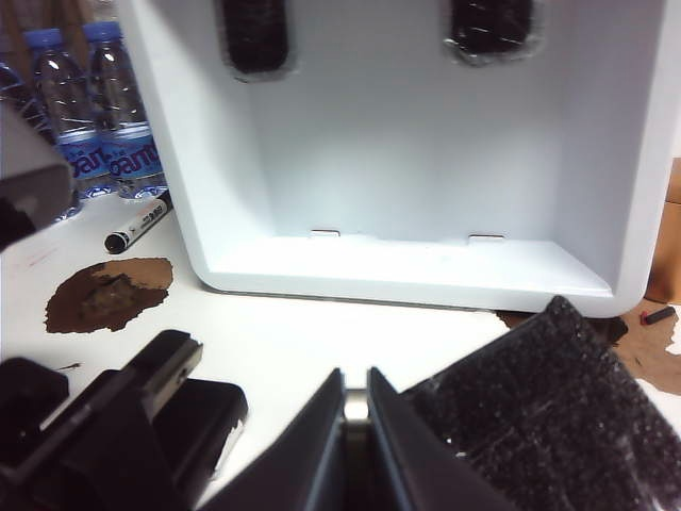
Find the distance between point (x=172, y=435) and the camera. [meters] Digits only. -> 0.186
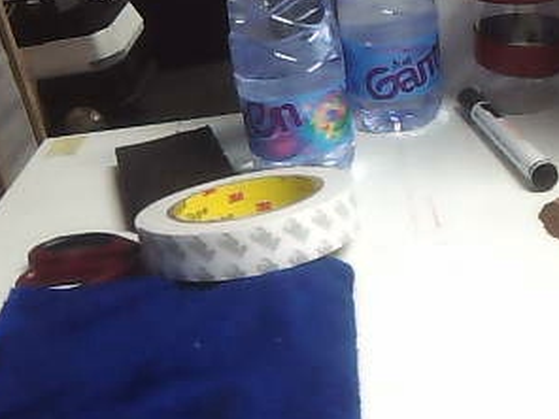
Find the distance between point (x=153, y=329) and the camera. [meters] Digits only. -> 0.389
